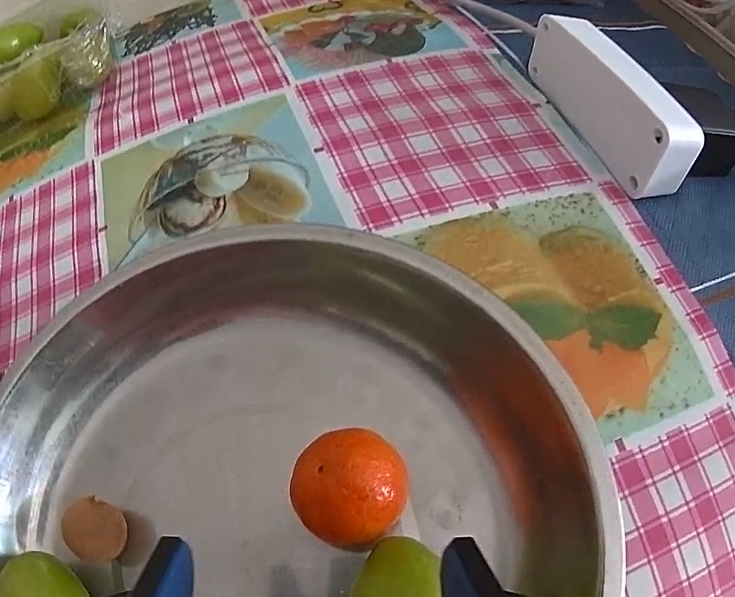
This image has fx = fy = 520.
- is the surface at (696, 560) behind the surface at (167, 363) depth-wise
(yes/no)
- No.
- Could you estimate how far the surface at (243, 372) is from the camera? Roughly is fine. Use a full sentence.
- The image puts the surface at (243, 372) at a depth of 19 centimeters.
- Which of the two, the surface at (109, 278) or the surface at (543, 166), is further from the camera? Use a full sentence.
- In terms of distance to the camera, between the surface at (109, 278) and the surface at (543, 166) the larger belongs to the surface at (543, 166).
